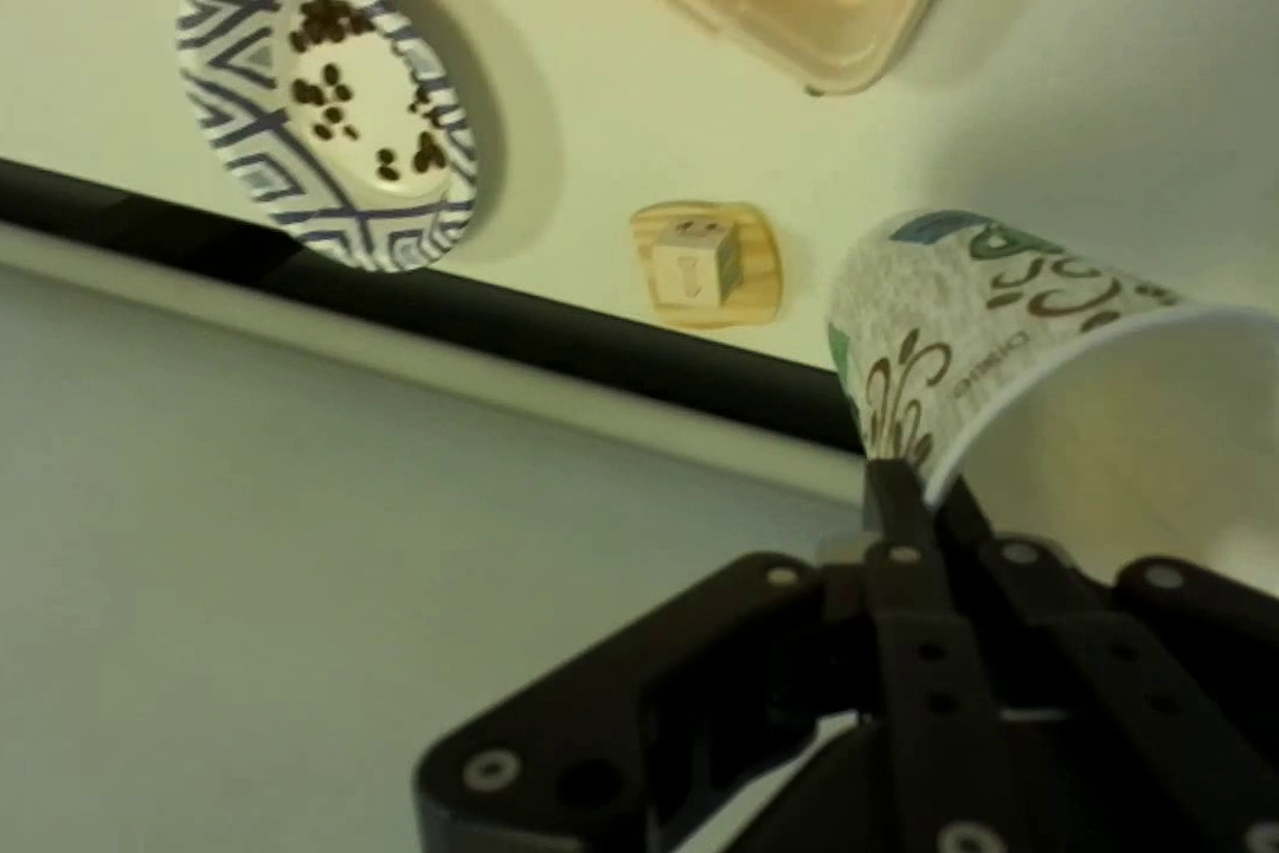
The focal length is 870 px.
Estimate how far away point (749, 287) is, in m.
0.415
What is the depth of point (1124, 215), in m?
0.342
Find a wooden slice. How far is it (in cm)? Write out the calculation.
Position in the image: (757, 277)
Endpoints: (702, 202), (714, 329)
Span in the image = sqrt((714 - 702)**2 + (329 - 202)**2) = 128 px
Actual span ~ 6.2 cm
Distance = focal length * actual span / span in the image = 870 * 6.2 / 128 = 42.1 cm
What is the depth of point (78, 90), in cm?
49.1
